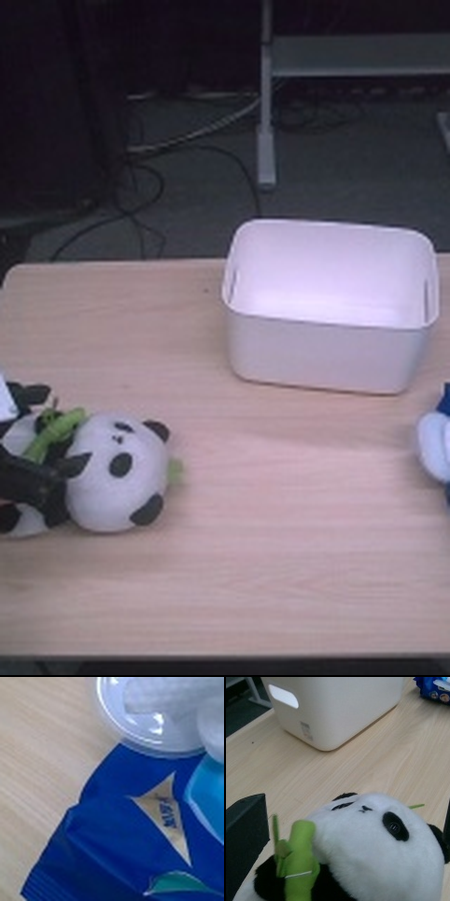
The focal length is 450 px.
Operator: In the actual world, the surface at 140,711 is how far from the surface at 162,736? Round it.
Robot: 3 cm
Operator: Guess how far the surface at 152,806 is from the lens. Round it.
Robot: 15 cm
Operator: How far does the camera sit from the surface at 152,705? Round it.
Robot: 14 cm
